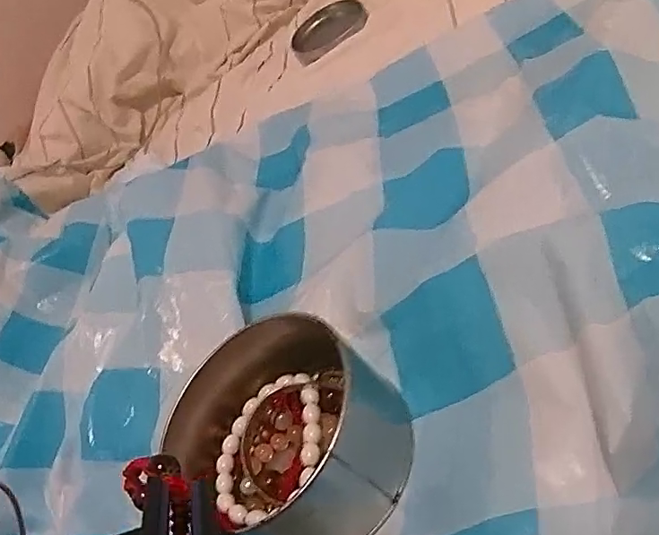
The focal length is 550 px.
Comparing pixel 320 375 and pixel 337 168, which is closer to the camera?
pixel 320 375

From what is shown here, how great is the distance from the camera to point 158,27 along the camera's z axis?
76.9cm

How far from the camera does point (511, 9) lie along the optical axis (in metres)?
0.39

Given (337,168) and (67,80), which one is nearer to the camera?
(337,168)

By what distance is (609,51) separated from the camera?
0.26m

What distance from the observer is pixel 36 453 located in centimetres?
32.3

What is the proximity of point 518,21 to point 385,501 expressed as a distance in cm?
35.0

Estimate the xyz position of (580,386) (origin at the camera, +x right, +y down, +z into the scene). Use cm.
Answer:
(9.0, 3.6, 17.6)

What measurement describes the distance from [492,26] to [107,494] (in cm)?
42.4

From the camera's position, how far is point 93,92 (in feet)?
2.29

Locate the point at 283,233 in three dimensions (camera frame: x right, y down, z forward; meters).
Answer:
(-0.029, -0.022, 0.355)

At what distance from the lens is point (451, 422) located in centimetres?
20.4

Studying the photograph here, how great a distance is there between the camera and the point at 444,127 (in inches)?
13.33

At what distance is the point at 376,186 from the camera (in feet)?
1.08

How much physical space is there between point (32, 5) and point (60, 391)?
996 mm

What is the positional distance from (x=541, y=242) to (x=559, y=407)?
6.7 cm

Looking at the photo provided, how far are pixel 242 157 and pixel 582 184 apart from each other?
0.28m

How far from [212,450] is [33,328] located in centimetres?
30.3

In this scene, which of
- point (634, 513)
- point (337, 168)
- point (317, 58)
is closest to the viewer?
point (634, 513)

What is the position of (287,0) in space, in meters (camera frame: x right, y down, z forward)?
(-0.038, -0.390, 0.742)

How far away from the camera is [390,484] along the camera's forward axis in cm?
19.4

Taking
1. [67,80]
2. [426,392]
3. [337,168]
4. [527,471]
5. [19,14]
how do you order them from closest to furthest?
1. [527,471]
2. [426,392]
3. [337,168]
4. [67,80]
5. [19,14]

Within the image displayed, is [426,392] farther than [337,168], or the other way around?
[337,168]
